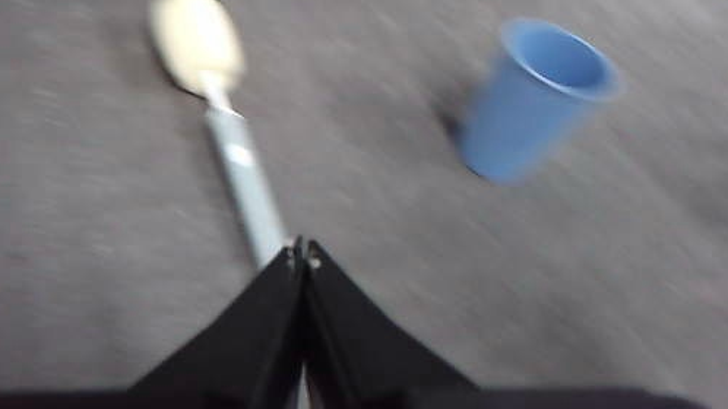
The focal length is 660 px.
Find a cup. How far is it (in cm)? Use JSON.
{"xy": [522, 117], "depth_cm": 47.0}
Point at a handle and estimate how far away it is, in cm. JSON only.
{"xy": [259, 215], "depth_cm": 40.8}
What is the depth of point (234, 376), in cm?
8.2
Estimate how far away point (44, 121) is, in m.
0.43
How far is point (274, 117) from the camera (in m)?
0.50
